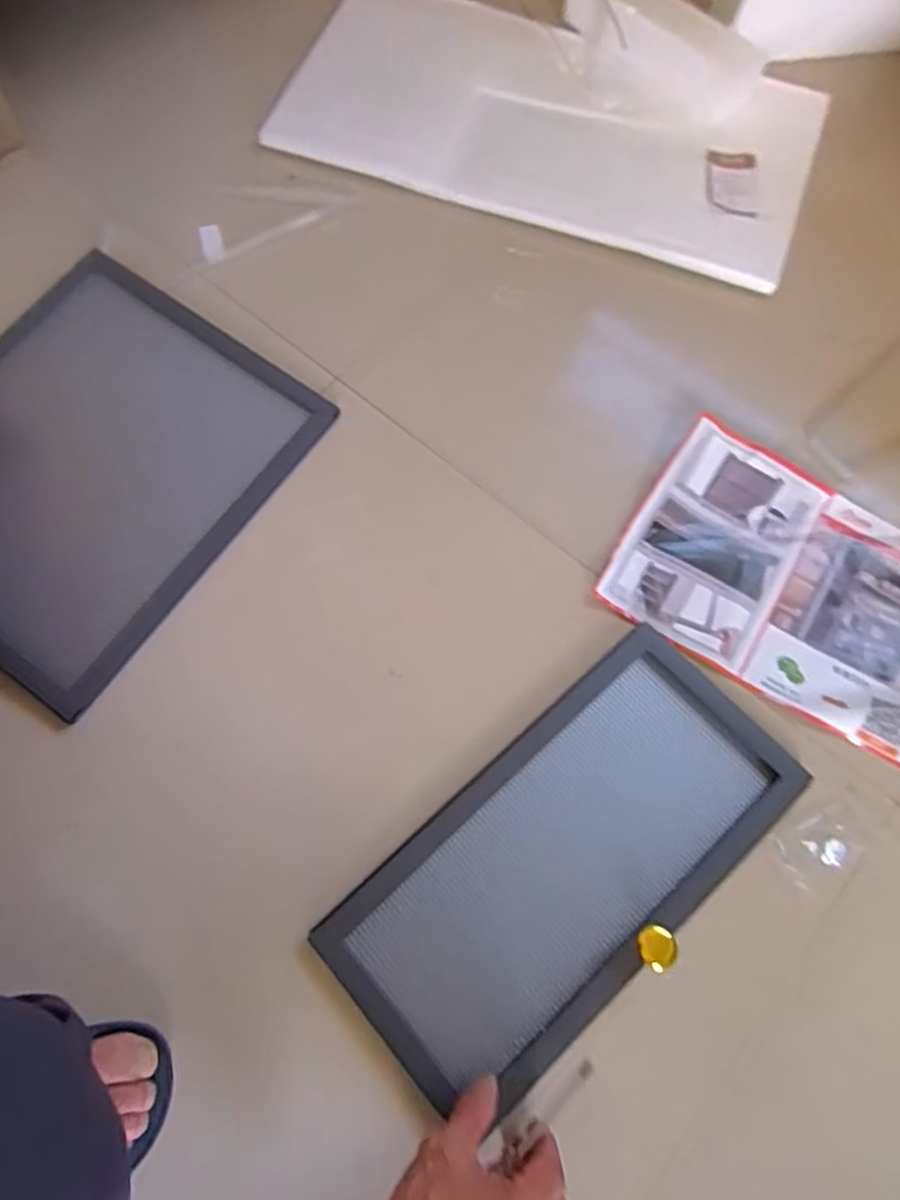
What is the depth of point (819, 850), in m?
0.521
